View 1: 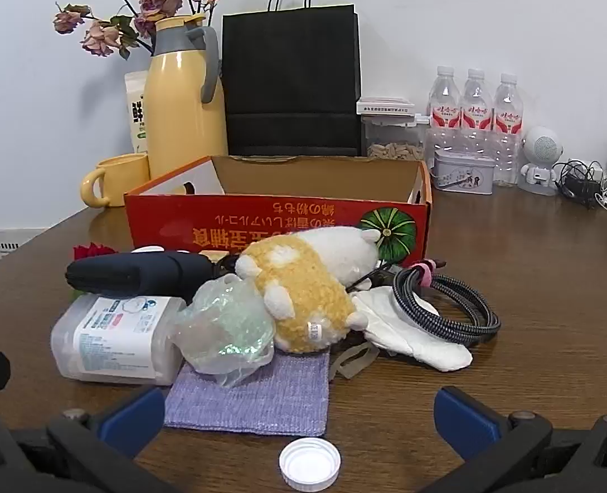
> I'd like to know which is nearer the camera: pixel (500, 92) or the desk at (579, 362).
the desk at (579, 362)
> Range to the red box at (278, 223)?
around 40.3 cm
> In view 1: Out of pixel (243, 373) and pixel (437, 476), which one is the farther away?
pixel (243, 373)
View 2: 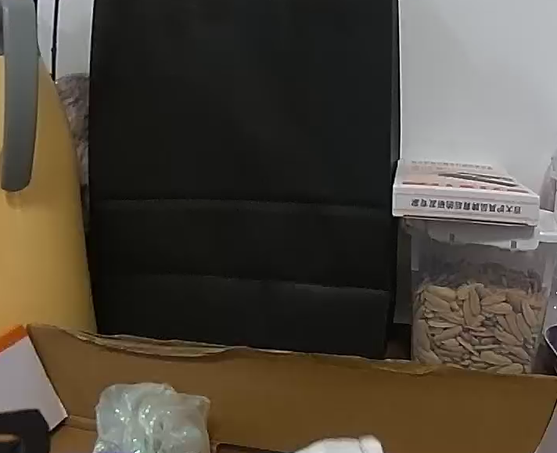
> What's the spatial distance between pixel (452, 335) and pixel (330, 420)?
around 15.0 cm
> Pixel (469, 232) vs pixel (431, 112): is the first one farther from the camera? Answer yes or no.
no
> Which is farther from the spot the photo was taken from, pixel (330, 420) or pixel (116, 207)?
pixel (116, 207)
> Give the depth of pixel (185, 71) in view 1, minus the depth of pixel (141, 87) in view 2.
14.0 cm
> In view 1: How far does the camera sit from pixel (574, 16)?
around 62.0 cm
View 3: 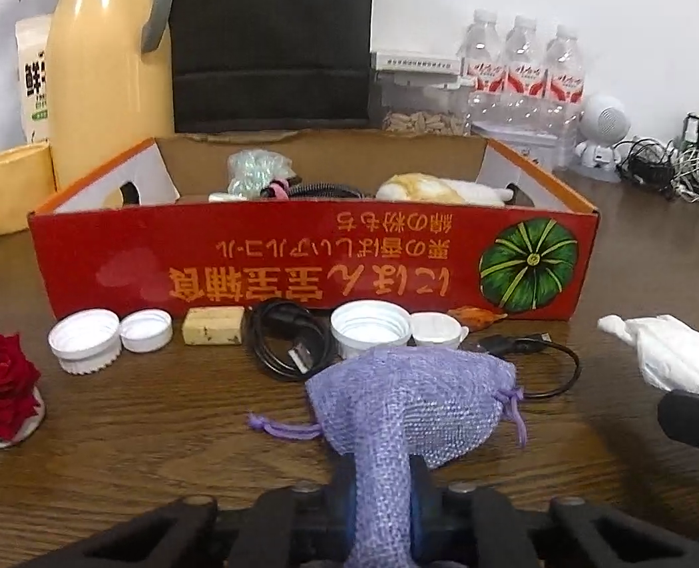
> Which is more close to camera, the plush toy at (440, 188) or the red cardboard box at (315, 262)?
the red cardboard box
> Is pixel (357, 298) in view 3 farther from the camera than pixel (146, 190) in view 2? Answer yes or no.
no
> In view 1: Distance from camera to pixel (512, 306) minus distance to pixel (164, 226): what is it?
around -10.7 cm
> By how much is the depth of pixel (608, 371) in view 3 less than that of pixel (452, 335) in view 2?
16.8 cm
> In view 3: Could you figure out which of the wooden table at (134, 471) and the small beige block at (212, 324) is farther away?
the small beige block
